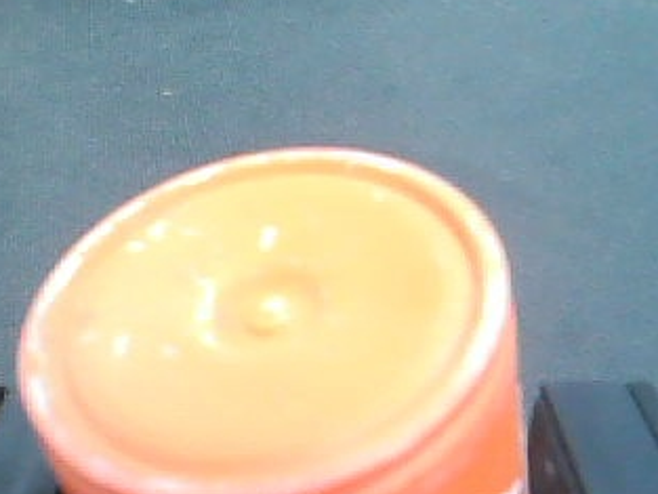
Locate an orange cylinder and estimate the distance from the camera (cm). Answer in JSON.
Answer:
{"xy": [270, 328], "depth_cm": 10.3}

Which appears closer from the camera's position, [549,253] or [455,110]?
[549,253]

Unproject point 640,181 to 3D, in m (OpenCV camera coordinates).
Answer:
(0.185, -0.039, 0.626)

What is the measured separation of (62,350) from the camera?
0.342 feet

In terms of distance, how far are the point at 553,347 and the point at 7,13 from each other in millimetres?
457

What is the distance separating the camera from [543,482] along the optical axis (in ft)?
0.35

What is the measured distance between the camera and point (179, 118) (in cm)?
66.2

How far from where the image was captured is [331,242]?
11.2 centimetres

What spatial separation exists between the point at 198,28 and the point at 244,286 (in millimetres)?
648

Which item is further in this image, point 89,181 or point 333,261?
point 89,181

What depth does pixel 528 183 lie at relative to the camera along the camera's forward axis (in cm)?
62.4

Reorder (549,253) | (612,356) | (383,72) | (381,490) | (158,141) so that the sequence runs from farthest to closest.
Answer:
(383,72), (158,141), (549,253), (612,356), (381,490)

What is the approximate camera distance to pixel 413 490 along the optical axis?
93 mm

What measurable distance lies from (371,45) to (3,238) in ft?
0.94

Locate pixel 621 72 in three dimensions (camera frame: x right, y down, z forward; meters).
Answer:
(0.197, -0.117, 0.701)

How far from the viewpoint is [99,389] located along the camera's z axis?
0.10m

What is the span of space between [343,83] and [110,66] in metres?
0.16

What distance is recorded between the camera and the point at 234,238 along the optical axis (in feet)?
0.37
